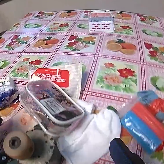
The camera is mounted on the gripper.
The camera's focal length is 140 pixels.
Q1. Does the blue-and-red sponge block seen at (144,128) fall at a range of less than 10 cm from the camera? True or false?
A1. False.

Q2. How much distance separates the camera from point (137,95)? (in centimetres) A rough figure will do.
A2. 24 cm.

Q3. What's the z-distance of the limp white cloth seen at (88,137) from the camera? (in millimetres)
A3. 196 mm.

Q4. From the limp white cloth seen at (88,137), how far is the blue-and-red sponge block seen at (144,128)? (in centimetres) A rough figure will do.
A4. 9 cm.

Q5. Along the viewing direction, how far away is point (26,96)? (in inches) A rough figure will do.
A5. 7 in.

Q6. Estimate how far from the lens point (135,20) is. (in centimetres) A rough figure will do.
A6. 50 cm.

